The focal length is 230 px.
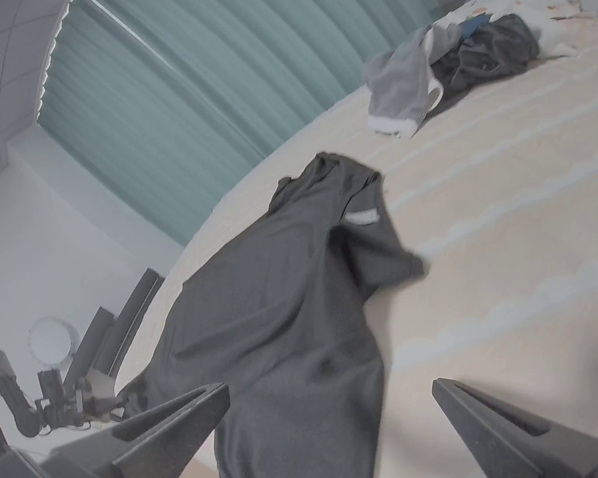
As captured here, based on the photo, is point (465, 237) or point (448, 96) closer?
point (465, 237)

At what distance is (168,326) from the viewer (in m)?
0.508

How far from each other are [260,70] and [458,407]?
1.780 metres

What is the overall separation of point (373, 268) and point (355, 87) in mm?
1601

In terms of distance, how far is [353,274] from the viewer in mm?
165

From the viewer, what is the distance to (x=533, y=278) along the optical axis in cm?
8.4

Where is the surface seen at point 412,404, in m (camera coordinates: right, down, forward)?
(0.059, 0.086, 0.090)

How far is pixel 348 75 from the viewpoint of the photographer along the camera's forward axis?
4.276 ft

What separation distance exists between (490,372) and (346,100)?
46.77 inches

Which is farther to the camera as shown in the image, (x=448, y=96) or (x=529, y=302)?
(x=448, y=96)

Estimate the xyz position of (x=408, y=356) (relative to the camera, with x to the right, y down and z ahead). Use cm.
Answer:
(6.4, 6.7, 11.0)

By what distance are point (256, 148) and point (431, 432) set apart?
187.6cm

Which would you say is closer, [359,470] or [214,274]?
[359,470]

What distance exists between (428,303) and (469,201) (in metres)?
0.097

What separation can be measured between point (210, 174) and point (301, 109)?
959 mm

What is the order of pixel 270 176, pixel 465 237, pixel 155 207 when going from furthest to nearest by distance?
pixel 155 207 > pixel 270 176 > pixel 465 237

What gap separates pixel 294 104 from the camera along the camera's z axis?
58.18 inches

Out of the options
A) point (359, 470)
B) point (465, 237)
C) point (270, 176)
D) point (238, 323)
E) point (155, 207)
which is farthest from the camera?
point (155, 207)

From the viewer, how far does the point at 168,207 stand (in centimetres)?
225.9

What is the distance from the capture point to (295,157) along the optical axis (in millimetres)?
751

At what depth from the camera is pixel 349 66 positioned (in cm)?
126.6

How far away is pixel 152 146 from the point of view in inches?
70.39

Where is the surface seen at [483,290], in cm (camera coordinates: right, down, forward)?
(10.6, 2.7, 10.3)
